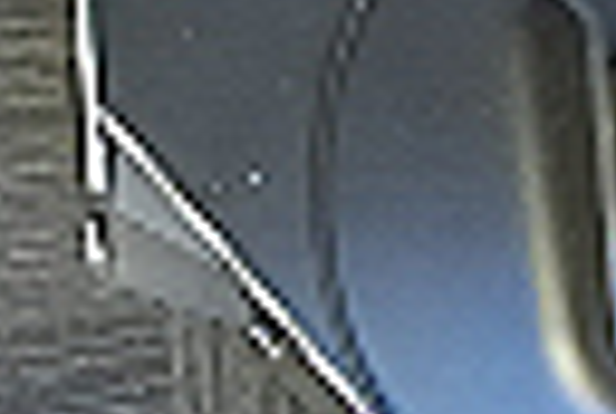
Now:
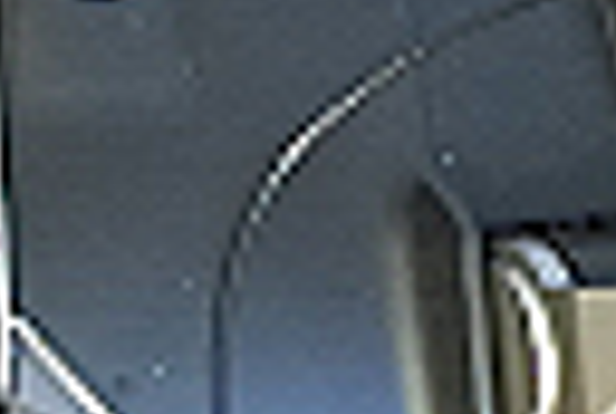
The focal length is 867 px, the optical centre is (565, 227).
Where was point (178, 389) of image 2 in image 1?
[275, 200]
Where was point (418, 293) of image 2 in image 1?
[540, 108]
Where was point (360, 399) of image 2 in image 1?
[476, 222]
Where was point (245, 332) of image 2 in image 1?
[348, 141]
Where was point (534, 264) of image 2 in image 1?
out of view
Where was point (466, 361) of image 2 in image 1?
[595, 183]
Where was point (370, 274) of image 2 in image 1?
[486, 85]
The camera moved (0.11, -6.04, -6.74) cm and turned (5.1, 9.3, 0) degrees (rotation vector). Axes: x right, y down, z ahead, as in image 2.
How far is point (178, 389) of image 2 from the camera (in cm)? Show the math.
In image 1: (275, 200)
Lens distortion: small
With the camera's turn undone = (275, 200) rotated by (-5.1, -9.3, 0) degrees = (107, 278)
Shift in y = 278 − 389 = -111 px
Pixels from centre = 278 − 227 = 51 px
Depth = (focal length × move down − pixels from centre × move ahead) ÷ shift = (867 × (-6.04) − 51 × (-6.74)) ÷ (-111) = (-5236.68 − (-343.74)) ÷ (-111) = -4892.94 ÷ (-111) = 44.1 cm
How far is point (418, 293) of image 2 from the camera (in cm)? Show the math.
In image 1: (540, 108)
Lens distortion: small
With the camera's turn undone = (540, 108) rotated by (-5.1, -9.3, 0) degrees = (398, 185)
Shift in y = 185 − 293 = -108 px
Pixels from centre = 185 − 227 = -42 px
Depth = (focal length × move down − pixels from centre × move ahead) ÷ shift = (867 × (-6.04) − (-42) × (-6.74)) ÷ (-108) = (-5236.68 − 283.08) ÷ (-108) = -5519.76 ÷ (-108) = 51.1 cm
